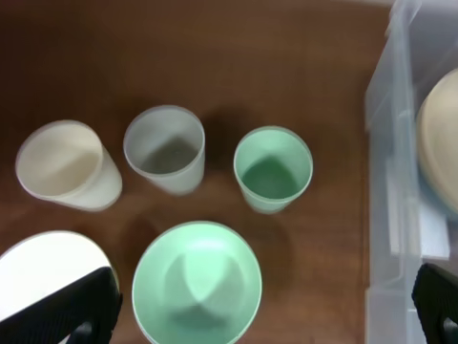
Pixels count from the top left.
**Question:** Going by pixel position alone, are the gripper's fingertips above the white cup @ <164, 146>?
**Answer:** no

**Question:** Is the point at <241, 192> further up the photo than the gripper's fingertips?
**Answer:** yes

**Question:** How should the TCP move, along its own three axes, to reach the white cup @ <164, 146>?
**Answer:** 12.4 cm to the left; 5.9 cm down; 26.7 cm forward

